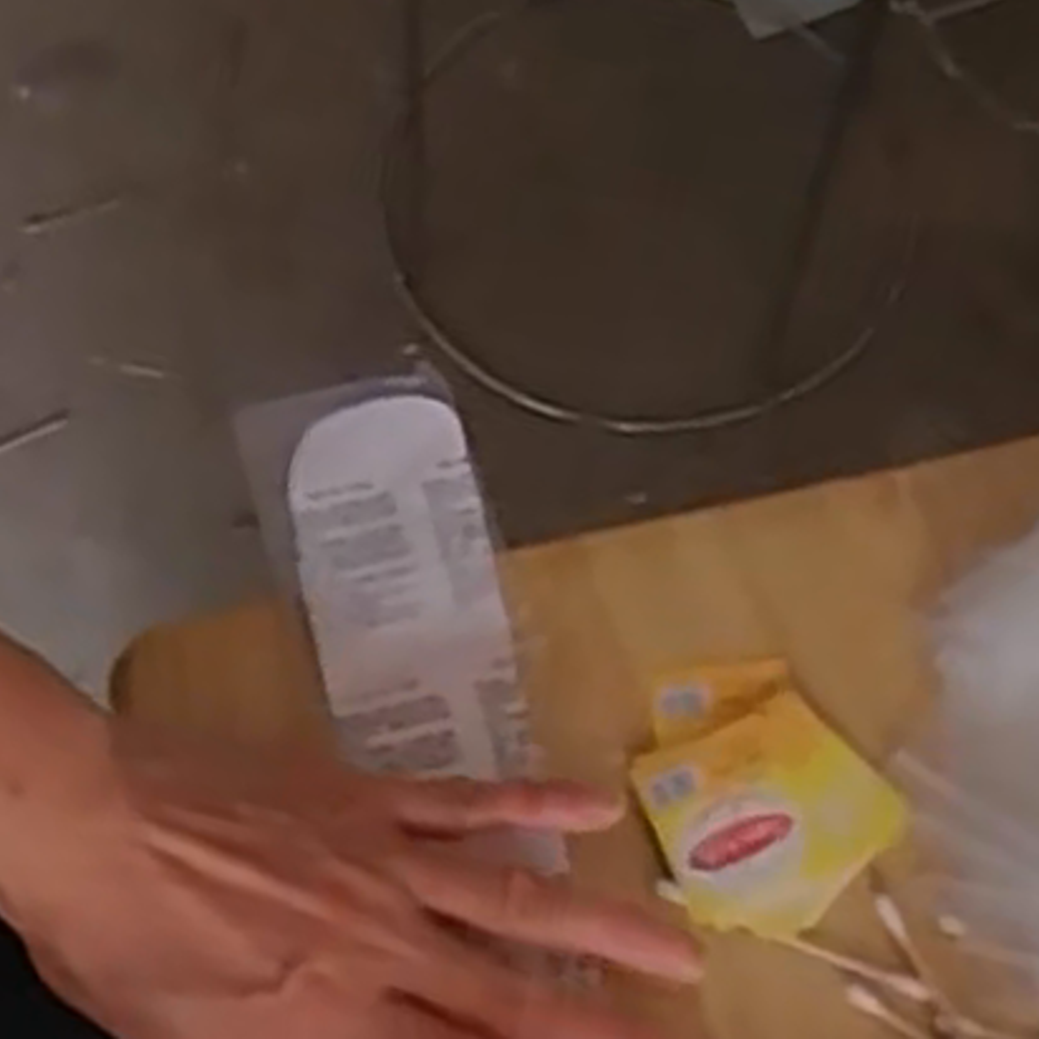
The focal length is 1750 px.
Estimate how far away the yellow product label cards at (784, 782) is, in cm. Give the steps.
Edges: (652, 688), (839, 898)
True span ≈ 7.5 cm
Apparent span = √((839 - 652)² + (898 - 688)²) = 281 px
Distance = focal length · true span / apparent span = 1750 · 7.5 / 281 = 46.7 cm
